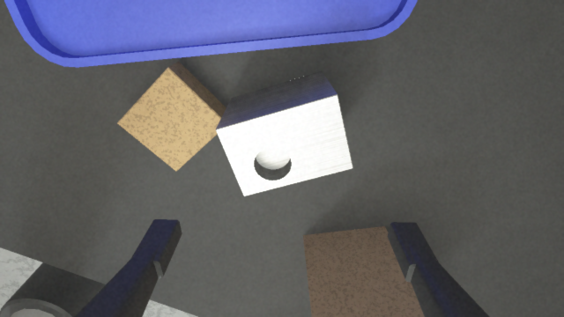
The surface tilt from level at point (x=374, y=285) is 90 deg.
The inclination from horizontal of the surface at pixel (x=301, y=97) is 90 deg.
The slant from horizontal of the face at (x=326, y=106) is 0 deg.
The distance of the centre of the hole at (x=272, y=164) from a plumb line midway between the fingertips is 0.8 inches.
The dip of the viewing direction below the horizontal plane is 63 deg.
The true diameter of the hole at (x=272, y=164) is 1.0 inches.
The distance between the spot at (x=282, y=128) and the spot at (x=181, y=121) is 3.7 inches.
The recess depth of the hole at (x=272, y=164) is 0.6 inches.
